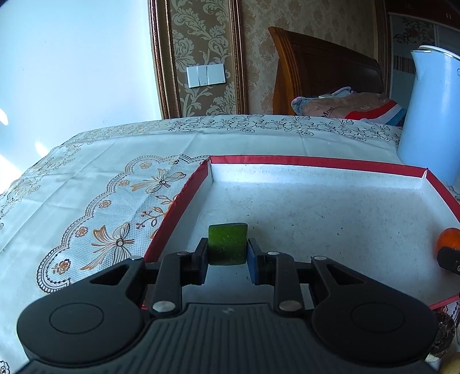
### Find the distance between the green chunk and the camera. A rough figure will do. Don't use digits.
five inches

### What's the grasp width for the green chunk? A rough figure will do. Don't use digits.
one inch

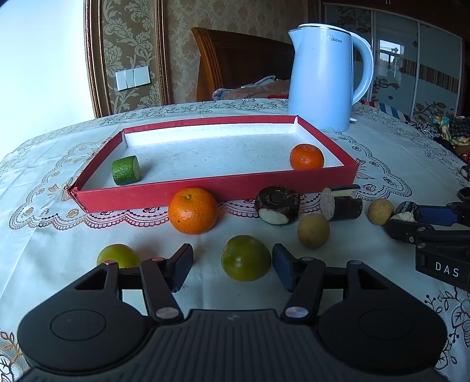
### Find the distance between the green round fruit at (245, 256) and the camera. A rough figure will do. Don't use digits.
six inches

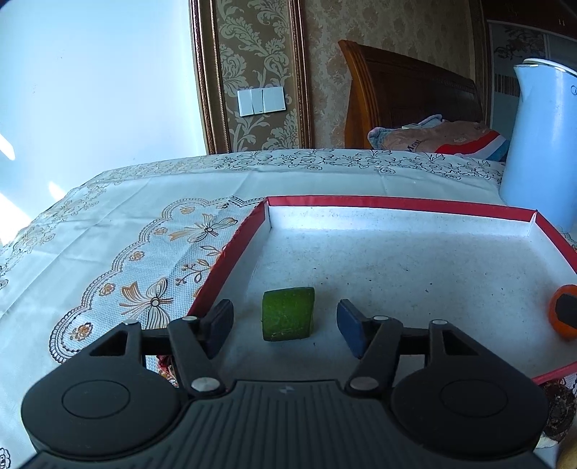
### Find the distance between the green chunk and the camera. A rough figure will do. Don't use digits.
six inches

